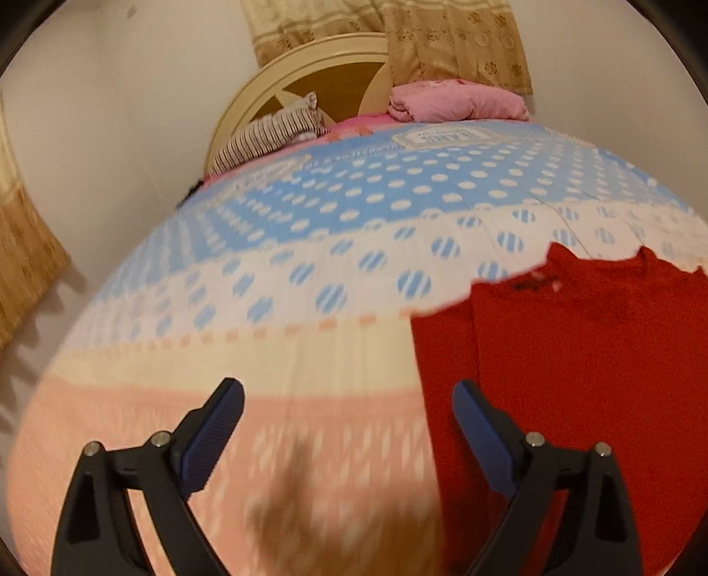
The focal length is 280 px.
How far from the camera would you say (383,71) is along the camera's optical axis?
1126 mm

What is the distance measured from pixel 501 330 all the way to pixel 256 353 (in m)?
0.203

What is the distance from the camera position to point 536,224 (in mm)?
274

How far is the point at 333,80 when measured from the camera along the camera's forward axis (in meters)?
1.180

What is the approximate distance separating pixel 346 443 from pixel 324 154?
818 mm

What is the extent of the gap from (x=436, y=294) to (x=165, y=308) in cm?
35.6

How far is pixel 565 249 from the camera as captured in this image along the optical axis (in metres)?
0.215

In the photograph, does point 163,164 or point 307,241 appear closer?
point 307,241

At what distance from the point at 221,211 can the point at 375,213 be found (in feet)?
1.504

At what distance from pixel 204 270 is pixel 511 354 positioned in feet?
1.330

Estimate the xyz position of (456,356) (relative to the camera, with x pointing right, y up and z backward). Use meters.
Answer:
(0.070, -0.046, -0.176)

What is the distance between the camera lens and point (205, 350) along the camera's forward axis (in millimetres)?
247

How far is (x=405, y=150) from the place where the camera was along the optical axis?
24.24 inches

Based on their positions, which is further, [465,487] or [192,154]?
[192,154]

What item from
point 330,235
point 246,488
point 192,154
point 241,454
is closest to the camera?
point 246,488

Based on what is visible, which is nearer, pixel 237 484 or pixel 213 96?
pixel 237 484

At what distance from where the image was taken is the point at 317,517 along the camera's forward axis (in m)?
0.118

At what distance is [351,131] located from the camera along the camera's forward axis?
3.363 feet

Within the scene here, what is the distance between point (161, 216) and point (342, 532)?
219.6 centimetres

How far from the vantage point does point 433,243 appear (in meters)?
0.286

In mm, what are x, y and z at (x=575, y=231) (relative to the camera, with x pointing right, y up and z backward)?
(269, 73, -250)

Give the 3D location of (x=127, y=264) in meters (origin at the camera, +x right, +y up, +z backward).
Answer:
(-0.668, 0.083, -0.616)

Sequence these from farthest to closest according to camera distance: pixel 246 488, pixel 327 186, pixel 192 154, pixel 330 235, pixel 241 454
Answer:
pixel 192 154, pixel 327 186, pixel 330 235, pixel 241 454, pixel 246 488
